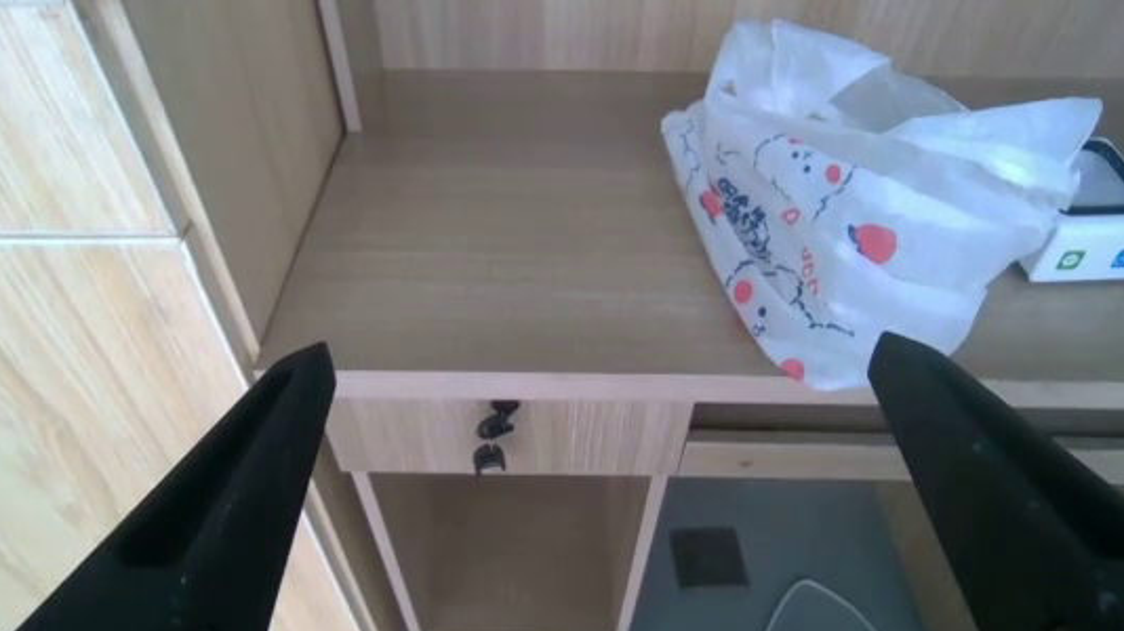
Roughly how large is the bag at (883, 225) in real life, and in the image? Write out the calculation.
Actual span ≈ 23.9 cm
Opposite edges: (675, 174), (1014, 258)
Span in pixels = sqrt((1014 - 675)^2 + (258 - 174)^2) = 349 px
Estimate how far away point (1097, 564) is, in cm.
7.6
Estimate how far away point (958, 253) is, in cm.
39.1
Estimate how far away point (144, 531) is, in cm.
8.6
